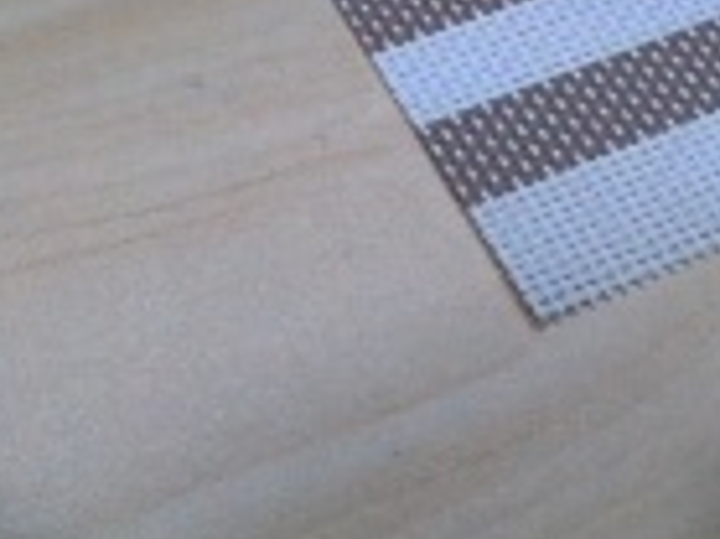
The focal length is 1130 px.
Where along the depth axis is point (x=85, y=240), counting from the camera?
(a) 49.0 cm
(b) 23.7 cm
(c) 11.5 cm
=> (c)
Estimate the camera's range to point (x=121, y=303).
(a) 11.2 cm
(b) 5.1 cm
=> (a)
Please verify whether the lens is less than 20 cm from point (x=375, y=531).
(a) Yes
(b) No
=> (a)
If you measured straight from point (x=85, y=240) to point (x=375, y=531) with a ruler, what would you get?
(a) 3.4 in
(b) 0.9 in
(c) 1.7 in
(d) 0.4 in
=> (c)
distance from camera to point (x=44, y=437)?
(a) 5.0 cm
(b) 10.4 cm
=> (b)
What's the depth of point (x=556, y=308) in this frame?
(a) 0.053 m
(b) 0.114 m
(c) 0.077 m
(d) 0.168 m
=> (b)
